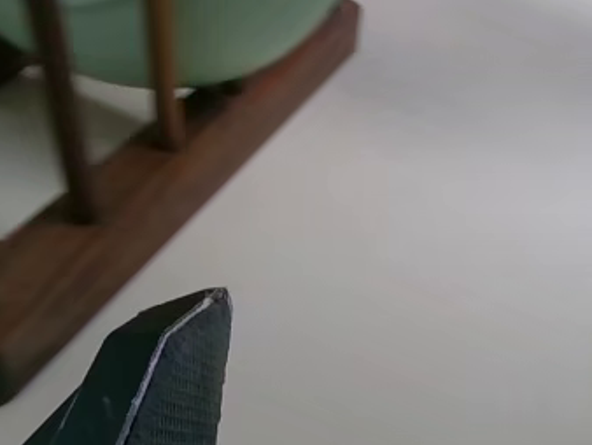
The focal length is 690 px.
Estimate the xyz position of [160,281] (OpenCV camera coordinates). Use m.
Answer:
(-0.038, 0.017, 0.201)

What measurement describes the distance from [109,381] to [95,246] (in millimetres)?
114

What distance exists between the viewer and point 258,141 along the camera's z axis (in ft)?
0.805

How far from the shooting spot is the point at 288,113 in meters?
0.261

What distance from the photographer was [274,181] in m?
0.238

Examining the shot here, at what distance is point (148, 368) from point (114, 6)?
145 millimetres

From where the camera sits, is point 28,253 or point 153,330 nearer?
point 153,330

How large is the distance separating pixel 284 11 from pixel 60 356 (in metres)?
0.109

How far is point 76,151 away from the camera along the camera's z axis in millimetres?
170

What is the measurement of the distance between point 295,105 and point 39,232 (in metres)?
0.114

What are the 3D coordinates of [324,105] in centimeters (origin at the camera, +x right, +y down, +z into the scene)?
(1.2, -4.5, 27.2)

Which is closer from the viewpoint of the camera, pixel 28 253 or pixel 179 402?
pixel 179 402

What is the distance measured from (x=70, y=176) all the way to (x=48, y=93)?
23 millimetres

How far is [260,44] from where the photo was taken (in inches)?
8.08

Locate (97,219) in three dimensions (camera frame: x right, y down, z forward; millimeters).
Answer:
(-52, -1, 187)

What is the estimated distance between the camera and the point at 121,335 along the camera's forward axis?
0.264 feet

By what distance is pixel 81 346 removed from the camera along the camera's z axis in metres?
0.181

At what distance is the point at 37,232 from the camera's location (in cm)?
18.2

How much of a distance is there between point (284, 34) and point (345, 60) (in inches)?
3.64

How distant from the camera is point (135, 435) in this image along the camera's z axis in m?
0.066
